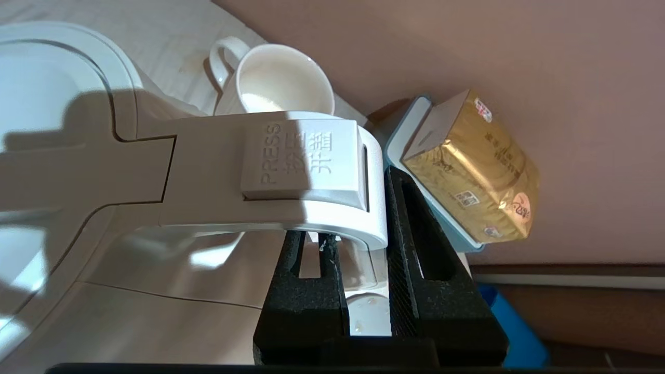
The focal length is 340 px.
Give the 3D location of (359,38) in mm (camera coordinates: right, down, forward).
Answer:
(27, -161, 357)

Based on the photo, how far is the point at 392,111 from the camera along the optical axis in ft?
1.41

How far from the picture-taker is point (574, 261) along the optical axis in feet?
2.04

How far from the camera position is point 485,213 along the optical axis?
1.075 ft

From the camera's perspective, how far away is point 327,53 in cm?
39.0

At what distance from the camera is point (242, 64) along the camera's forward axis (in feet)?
0.87

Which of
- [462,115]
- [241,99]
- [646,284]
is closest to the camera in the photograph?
[241,99]

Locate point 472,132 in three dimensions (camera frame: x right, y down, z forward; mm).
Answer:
(131, -53, 314)

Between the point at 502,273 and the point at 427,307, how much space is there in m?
0.77

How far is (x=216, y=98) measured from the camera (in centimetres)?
33.1

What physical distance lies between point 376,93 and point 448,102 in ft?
0.31

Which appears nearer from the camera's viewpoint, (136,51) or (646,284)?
(136,51)

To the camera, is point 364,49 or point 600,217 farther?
point 600,217

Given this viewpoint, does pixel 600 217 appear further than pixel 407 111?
Yes

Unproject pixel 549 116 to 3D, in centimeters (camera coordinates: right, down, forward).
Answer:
(23.2, -7.7, 35.7)

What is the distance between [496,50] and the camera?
12.41 inches

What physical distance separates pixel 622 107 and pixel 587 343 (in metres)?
0.61

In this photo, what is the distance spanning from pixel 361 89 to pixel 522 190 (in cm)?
21.7

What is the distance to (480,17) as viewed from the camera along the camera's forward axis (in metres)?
0.29

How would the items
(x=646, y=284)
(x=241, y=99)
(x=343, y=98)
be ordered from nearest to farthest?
(x=241, y=99), (x=343, y=98), (x=646, y=284)

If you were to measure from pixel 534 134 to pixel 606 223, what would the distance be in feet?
0.71

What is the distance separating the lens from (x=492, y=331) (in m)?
0.07

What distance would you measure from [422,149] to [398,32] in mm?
122
